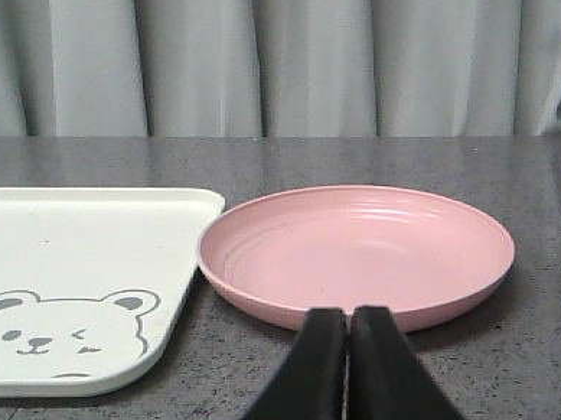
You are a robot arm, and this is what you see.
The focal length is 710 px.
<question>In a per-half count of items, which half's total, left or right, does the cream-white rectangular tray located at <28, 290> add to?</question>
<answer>Left</answer>
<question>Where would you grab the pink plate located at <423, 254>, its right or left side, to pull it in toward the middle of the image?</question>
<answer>Left</answer>
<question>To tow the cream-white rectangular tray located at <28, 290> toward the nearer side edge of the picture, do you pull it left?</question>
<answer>Yes</answer>
